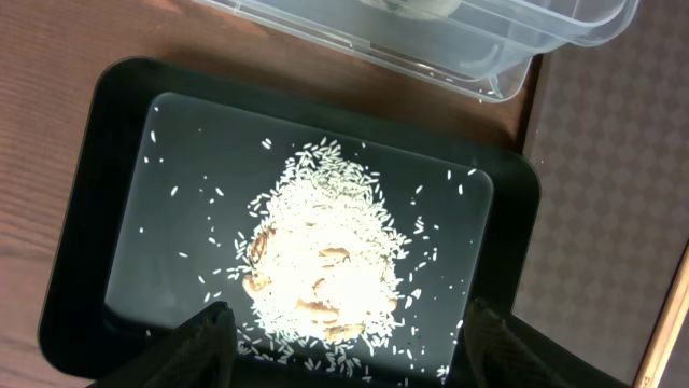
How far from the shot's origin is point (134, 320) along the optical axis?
0.24 meters

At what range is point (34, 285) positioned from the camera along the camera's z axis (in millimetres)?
234

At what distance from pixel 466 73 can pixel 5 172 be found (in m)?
0.32

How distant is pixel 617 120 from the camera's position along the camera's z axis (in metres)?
0.26

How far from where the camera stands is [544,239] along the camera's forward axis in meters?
0.26

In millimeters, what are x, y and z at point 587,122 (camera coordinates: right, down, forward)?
(178, -54, 257)

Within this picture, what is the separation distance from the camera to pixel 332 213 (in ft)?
0.79

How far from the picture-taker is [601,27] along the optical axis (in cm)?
14.8

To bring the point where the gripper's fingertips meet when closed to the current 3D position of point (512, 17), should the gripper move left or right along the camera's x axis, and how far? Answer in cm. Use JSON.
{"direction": "right", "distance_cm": 7.2}

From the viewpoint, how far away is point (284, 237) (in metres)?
0.24

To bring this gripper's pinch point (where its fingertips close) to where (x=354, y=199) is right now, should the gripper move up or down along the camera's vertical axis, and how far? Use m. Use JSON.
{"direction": "up", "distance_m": 0.030}

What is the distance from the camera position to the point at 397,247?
0.810ft

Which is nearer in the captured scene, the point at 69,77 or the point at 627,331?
the point at 69,77

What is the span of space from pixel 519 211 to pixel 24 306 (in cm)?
33.7

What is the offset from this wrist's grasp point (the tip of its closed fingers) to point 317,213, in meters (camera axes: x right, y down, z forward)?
(-0.020, -0.020, 0.146)

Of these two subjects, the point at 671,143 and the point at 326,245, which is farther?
the point at 671,143

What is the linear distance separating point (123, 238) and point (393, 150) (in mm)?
194

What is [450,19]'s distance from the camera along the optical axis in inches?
6.99

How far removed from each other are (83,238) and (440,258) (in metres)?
0.23

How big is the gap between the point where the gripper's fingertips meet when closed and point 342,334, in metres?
0.16

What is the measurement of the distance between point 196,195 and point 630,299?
0.33 meters

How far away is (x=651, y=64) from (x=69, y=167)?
424 millimetres

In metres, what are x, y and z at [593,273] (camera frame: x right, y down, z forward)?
(0.185, 0.059, 0.260)

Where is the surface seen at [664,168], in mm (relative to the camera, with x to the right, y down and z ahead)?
(241, -20, 262)
